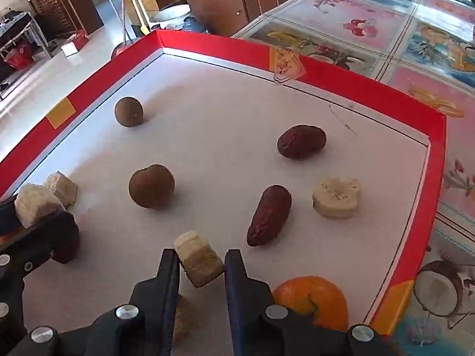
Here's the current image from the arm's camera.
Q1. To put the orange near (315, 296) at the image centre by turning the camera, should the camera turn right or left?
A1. right

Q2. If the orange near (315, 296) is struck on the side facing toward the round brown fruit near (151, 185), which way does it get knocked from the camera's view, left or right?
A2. right

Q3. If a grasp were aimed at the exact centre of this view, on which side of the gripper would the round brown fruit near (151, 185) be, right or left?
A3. left

